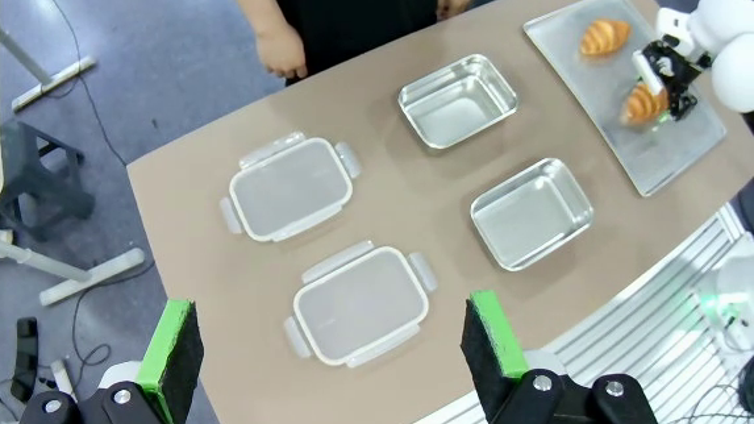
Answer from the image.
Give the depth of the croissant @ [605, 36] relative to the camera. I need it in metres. 0.807 metres
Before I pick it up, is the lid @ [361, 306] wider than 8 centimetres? yes
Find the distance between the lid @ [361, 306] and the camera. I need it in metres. 0.709 metres
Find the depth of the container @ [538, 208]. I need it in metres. 0.739 metres
